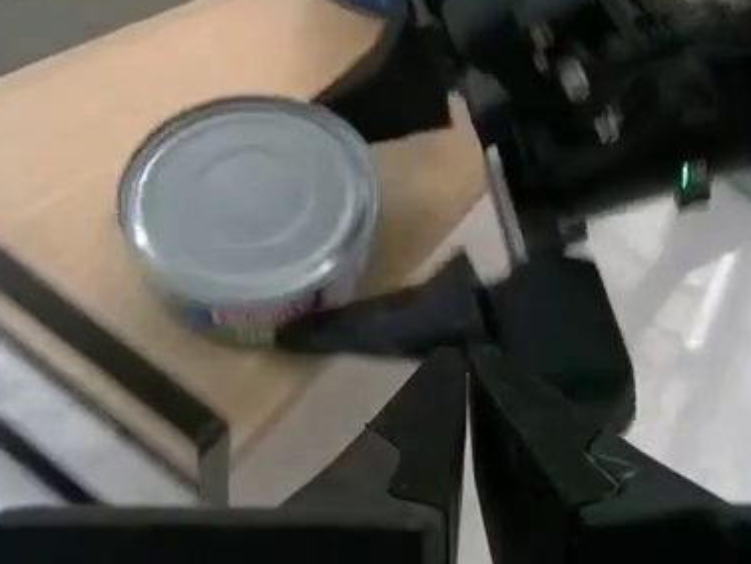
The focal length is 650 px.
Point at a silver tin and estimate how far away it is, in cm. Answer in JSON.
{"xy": [250, 212], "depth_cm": 20.3}
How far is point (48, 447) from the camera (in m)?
0.320
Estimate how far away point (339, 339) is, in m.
0.196
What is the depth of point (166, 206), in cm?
19.9
